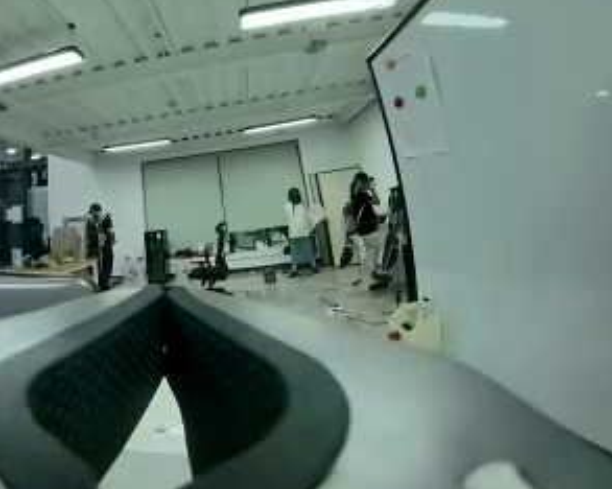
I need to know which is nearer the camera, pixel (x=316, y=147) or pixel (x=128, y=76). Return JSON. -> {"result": "pixel (x=128, y=76)"}
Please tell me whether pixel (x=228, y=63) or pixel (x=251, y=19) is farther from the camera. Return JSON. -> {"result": "pixel (x=228, y=63)"}
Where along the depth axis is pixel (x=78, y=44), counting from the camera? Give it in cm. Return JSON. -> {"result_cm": 182}
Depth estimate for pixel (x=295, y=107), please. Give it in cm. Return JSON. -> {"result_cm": 435}
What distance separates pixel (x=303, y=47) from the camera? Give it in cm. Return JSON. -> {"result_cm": 278}
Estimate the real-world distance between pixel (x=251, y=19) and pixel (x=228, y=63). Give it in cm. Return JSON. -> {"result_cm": 97}
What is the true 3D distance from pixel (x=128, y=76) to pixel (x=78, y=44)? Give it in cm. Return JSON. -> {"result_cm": 66}
